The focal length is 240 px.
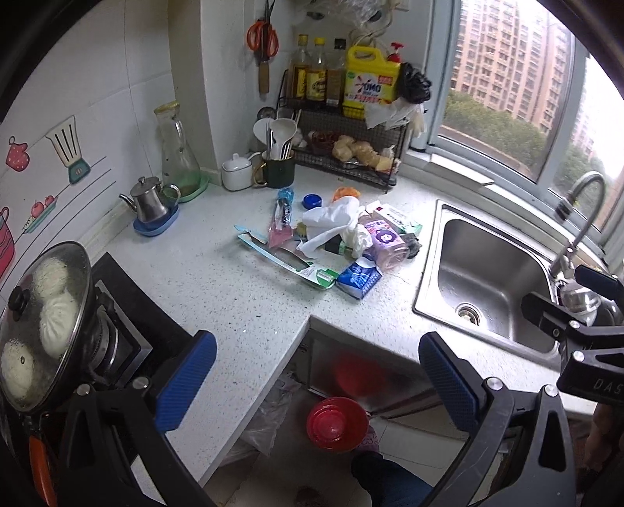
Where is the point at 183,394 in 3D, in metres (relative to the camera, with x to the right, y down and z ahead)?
(-0.052, 0.053, 0.074)

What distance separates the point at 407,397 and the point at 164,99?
40.21 inches

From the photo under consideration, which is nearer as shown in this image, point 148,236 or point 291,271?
point 291,271

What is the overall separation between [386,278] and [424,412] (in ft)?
1.611

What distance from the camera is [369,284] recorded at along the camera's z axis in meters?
0.396

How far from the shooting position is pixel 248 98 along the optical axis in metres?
0.533

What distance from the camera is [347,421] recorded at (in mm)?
774

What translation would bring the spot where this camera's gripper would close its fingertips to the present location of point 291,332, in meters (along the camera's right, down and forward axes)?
(-0.036, 0.071, 0.220)

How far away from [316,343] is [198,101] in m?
0.640

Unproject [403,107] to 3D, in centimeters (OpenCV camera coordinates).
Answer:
(21.5, -37.7, 46.3)

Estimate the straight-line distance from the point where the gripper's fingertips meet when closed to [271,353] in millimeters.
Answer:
229

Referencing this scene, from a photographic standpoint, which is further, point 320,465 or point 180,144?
point 320,465

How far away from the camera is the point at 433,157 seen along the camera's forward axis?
0.640 m

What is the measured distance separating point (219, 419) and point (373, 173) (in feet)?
2.109

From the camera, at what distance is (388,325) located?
14.33 inches

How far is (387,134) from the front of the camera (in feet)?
1.957

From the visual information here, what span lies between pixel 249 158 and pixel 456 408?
65.0 cm

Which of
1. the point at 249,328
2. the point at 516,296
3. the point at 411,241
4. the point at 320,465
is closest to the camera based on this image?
the point at 249,328

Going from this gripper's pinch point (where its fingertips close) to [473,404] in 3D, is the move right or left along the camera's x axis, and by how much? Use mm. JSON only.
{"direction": "right", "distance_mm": 55}

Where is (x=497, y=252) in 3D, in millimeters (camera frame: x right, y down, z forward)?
(553, -32, 571)

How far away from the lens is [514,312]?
1.847 ft

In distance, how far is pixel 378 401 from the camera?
0.649 meters

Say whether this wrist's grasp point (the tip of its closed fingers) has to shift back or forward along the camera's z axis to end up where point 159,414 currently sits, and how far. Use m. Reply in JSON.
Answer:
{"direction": "back", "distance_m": 0.074}

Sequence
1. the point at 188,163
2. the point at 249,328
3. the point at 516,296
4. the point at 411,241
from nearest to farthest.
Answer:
the point at 249,328 → the point at 411,241 → the point at 188,163 → the point at 516,296

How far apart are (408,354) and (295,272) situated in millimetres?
225

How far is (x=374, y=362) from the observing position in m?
0.393

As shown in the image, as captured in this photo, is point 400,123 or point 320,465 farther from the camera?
point 320,465
